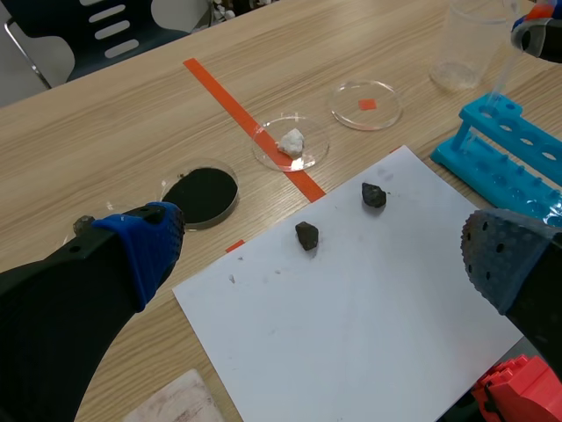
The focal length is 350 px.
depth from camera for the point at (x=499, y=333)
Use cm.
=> Roughly 28.6cm.
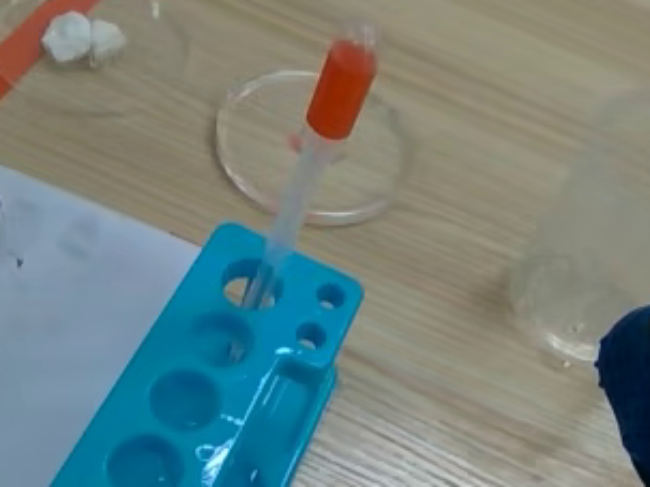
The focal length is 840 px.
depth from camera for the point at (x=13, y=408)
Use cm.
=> Roughly 28.9cm.
